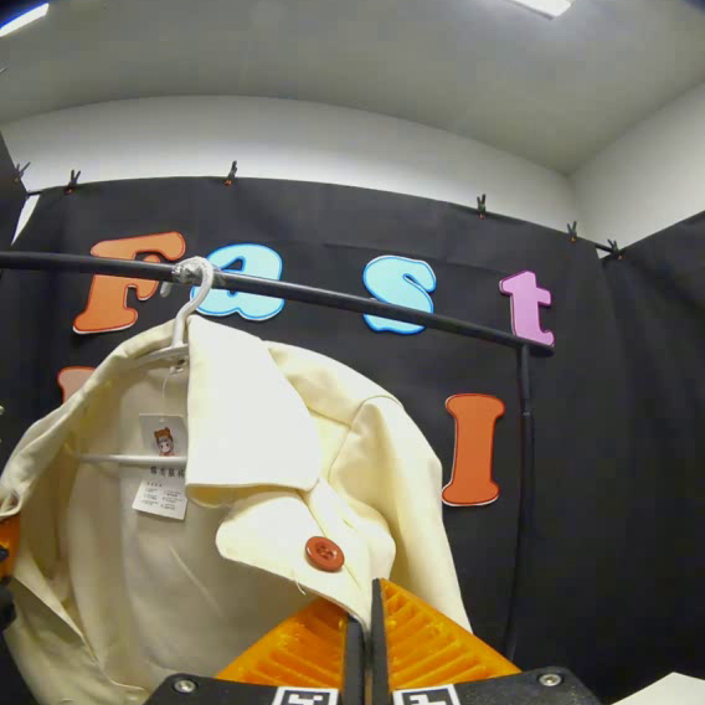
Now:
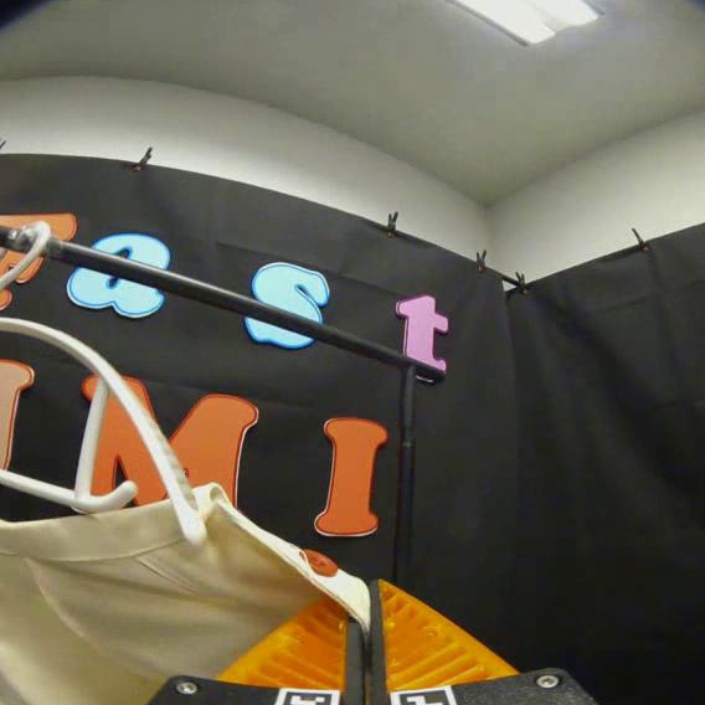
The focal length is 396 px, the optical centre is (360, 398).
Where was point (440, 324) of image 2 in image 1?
[543, 298]
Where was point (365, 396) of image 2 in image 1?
[482, 372]
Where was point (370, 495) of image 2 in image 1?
[491, 466]
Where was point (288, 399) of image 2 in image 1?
[412, 380]
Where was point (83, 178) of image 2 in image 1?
[178, 197]
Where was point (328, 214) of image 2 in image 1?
[418, 203]
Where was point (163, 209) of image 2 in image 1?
[264, 217]
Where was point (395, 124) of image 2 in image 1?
[458, 104]
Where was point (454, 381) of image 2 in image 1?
[563, 352]
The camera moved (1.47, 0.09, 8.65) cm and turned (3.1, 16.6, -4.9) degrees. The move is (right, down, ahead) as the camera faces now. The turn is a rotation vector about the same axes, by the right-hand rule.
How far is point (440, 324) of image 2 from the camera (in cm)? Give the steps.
Same point in image 1: (543, 298)
Lens distortion: too large to triangulate
Estimated depth ≈ 124.0 cm
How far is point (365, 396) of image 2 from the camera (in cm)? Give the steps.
Same point in image 1: (482, 372)
Lens distortion: small
With the camera's turn undone = (482, 372) rotated by (-3.1, -16.6, 4.9) degrees = (364, 400)
Disparity in y = 400 - 396 = 4 px, too small to triangulate
Estimated depth ≈ 107.4 cm
